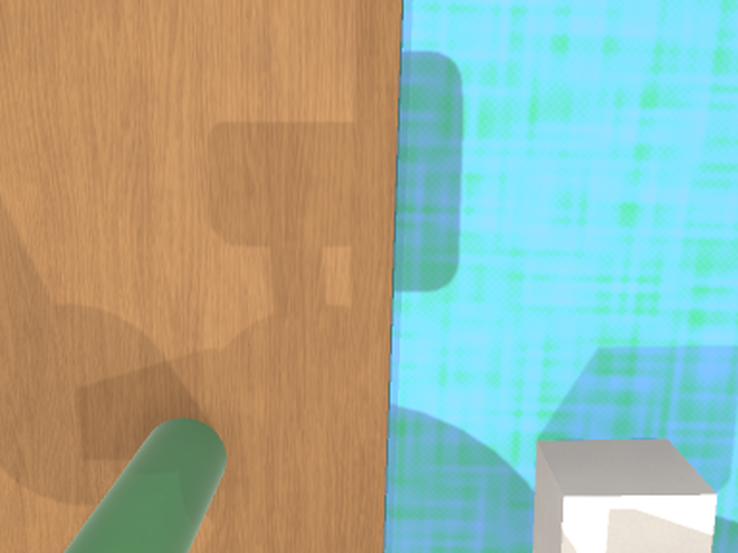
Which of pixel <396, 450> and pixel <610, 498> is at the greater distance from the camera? Pixel <396, 450>
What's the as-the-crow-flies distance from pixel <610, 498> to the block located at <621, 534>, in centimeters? 0.9 cm
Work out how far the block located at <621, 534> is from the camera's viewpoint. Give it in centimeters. 18.0 cm
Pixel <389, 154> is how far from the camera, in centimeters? 82.9 cm
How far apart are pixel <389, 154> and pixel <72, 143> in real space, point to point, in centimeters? 31.1 cm
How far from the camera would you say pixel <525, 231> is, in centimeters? 20.2 cm
